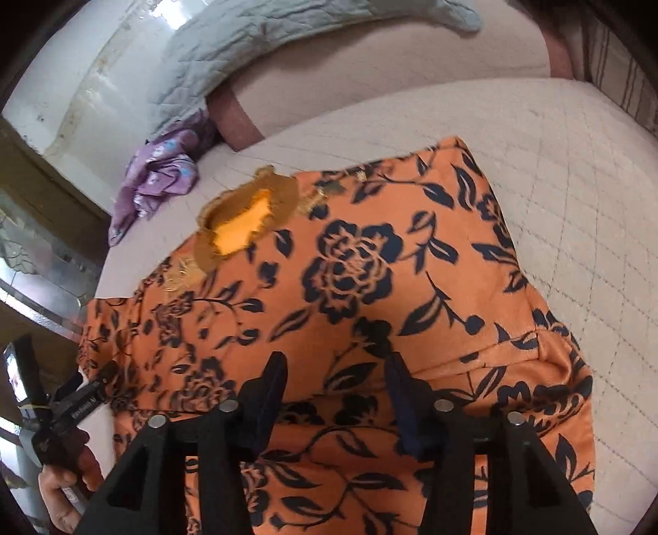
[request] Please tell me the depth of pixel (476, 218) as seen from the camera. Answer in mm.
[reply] roughly 152 millimetres
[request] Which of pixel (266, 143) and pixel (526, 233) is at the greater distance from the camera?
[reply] pixel (266, 143)
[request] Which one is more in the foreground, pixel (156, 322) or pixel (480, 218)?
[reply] pixel (480, 218)
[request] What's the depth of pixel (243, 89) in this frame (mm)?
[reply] roughly 332 millimetres
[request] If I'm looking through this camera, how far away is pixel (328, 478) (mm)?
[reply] roughly 121 millimetres
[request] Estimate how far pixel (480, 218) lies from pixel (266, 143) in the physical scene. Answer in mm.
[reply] roughly 382 millimetres
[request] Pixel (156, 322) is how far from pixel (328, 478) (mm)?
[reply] roughly 253 millimetres
